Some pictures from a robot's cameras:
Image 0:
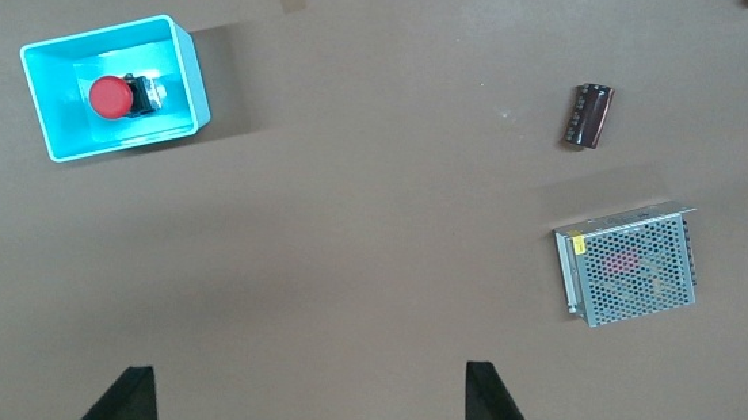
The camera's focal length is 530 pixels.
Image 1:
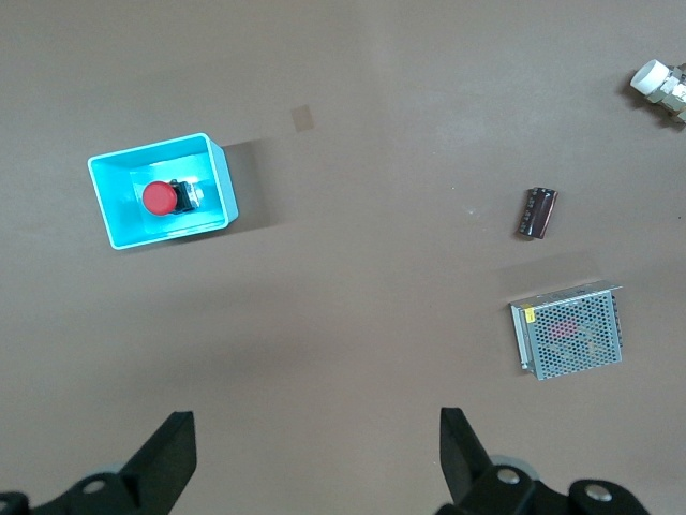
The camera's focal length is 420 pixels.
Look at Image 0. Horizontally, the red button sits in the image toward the left.
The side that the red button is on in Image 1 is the left.
